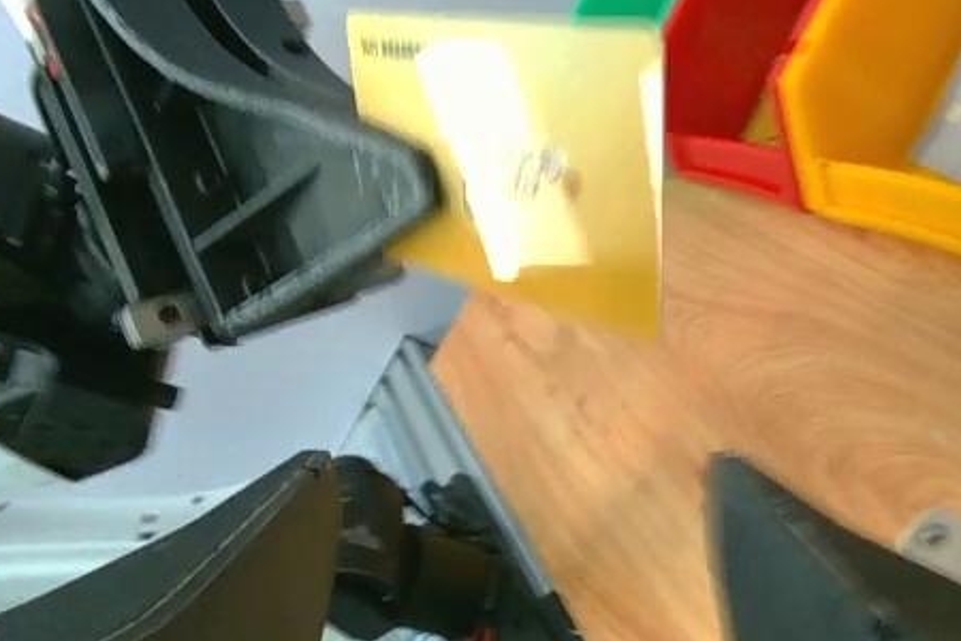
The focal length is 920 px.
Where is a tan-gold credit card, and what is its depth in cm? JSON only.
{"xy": [526, 95], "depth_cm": 16.6}
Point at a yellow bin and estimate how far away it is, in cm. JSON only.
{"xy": [898, 13], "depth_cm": 40.0}
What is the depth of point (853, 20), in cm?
39.2
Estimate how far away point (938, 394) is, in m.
0.374
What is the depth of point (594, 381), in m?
0.576
